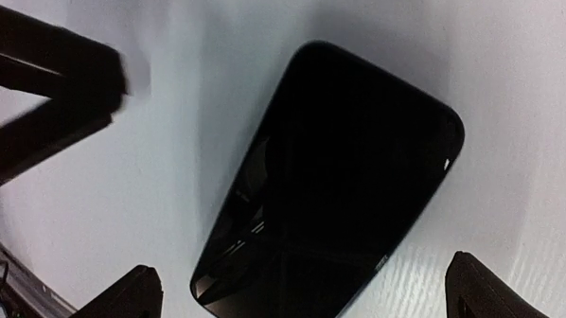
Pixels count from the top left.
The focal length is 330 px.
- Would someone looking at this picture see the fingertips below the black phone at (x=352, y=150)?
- yes
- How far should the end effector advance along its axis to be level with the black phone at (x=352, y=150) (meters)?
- 0.047 meters
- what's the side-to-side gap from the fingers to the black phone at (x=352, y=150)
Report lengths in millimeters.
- 23 millimeters right
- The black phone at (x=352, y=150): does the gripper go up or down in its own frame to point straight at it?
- up
